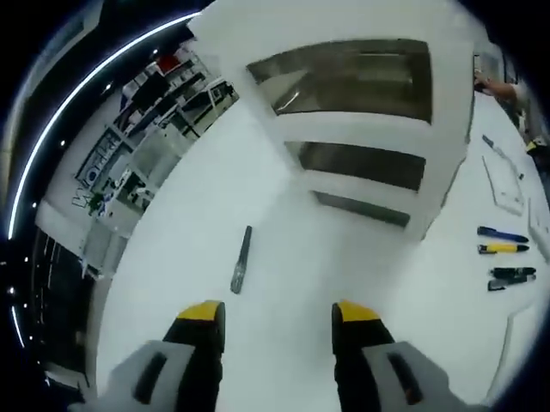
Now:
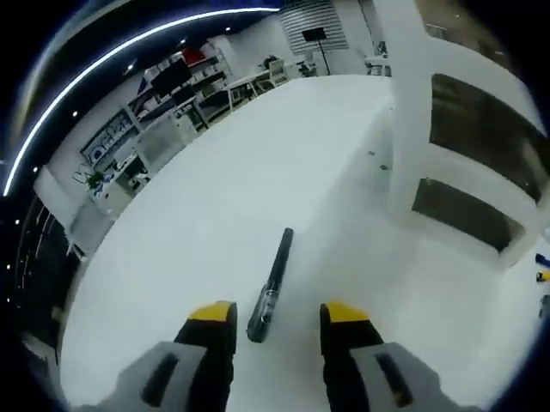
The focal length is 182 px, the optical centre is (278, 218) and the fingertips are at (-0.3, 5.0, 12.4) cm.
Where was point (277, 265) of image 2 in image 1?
[242, 254]
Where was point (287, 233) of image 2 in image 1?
[248, 229]
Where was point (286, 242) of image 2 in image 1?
[248, 236]
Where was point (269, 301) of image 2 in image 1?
[238, 277]
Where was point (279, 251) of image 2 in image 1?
[243, 243]
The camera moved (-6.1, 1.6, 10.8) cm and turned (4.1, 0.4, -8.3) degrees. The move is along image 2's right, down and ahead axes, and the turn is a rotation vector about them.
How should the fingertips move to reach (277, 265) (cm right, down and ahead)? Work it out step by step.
Same point in image 1: (242, 254)
Lens distortion: small
With the camera's turn undone = (242, 254) rotated by (-4.1, -0.4, 8.3) degrees = (234, 262)
Shift in x = 234 - 277 = -43 px
Pixels from centre = 234 - 278 = -44 px
Depth = (focal length · move right - pixels from centre · move ahead) / shift = (182 · (-6.1) - (-44) · 10.8) / (-43) = (-1110.2 - (-475.2)) / (-43) = -635 / (-43) = 14.8 cm
Right of the camera = (x - centre x) · depth / focal length = (277 - 278) · 14.8 / 182 = -0.1 cm
Down from the camera = (y - centre y) · depth / focal length = (265 - 218) · 14.8 / 182 = 3.8 cm
Offset = (right, down, depth) - fingertips = (-0.1, 3.8, 14.8) - (-0.3, 5.0, 12.4) = (0.2, -1.2, 2.4) cm
Between the fingers? no
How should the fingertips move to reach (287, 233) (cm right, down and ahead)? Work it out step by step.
Same point in image 1: (248, 229)
Lens distortion: small
With the camera's turn undone = (248, 229) rotated by (-4.1, -0.4, 8.3) degrees = (244, 238)
Shift in x = 244 - 287 = -43 px
Pixels from centre = 244 - 278 = -34 px
Depth = (focal length · move right - pixels from centre · move ahead) / shift = (182 · (-6.1) - (-34) · 10.8) / (-43) = (-1110.2 - (-367.2)) / (-43) = -743 / (-43) = 17.3 cm
Right of the camera = (x - centre x) · depth / focal length = (287 - 278) · 17.3 / 182 = 0.9 cm
Down from the camera = (y - centre y) · depth / focal length = (233 - 218) · 17.3 / 182 = 1.4 cm
Offset = (right, down, depth) - fingertips = (0.9, 1.4, 17.3) - (-0.3, 5.0, 12.4) = (1.2, -3.6, 4.9) cm
Between the fingers? no
